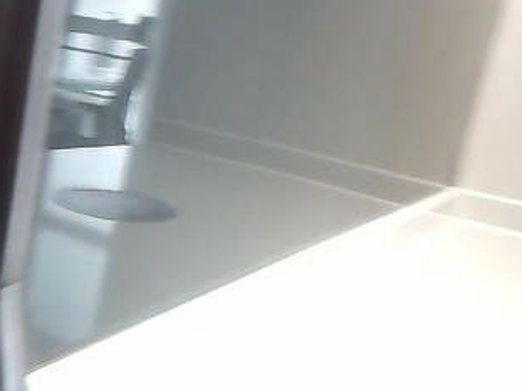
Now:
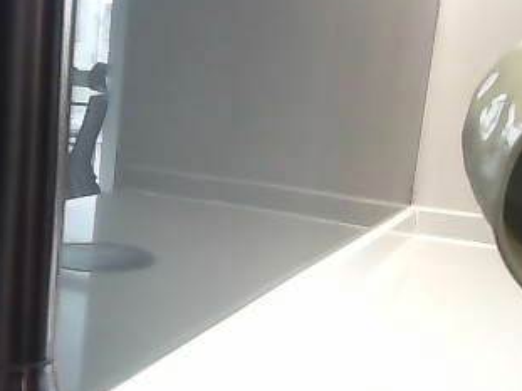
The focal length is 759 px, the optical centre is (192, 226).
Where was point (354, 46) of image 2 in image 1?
[414, 5]
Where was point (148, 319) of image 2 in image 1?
[159, 270]
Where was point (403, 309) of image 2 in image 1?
[435, 293]
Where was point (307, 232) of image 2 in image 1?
[342, 200]
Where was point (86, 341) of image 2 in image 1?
[86, 285]
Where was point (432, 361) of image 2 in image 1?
[462, 349]
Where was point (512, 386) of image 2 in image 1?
out of view
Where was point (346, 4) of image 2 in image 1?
out of view
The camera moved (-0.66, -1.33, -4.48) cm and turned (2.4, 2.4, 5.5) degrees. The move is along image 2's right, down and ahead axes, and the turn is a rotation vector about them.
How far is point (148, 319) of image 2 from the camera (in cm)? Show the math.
In image 1: (159, 270)
Lens distortion: small
With the camera's turn undone = (159, 270) rotated by (-2.4, -2.4, -5.5) degrees = (133, 307)
Parallax in x = 133 - 148 = -15 px
Pixels from centre = 133 - 192 = -59 px
Depth = (focal length · move right - pixels from centre · move ahead) / parallax = (759 · (-0.66) - (-59) · (-4.48)) / (-15) = (-500.94 - 264.32) / (-15) = -765.26 / (-15) = 51.0 cm
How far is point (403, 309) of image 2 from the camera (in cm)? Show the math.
In image 1: (435, 293)
Lens distortion: small
With the camera's turn undone = (435, 293) rotated by (-2.4, -2.4, -5.5) degrees = (408, 302)
Parallax in y = 302 - 309 = -7 px, too small to triangulate
Estimated depth ≈ 86.8 cm
